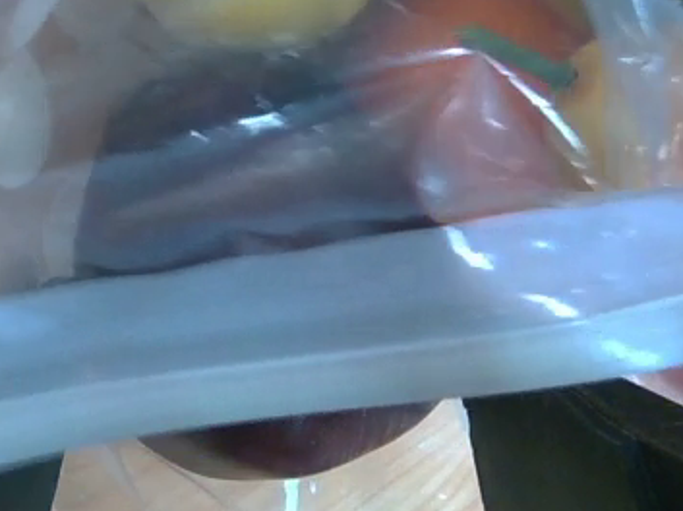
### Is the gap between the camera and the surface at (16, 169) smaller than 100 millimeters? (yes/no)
no

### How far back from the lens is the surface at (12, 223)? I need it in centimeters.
Around 15.9 centimeters.

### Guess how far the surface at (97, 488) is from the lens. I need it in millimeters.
I'd estimate 186 millimeters.

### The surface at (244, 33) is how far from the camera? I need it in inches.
Its depth is about 5.7 inches.

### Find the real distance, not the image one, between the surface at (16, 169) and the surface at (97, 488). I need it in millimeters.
Somewhere around 82 millimeters.

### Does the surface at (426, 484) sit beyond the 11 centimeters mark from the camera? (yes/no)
yes

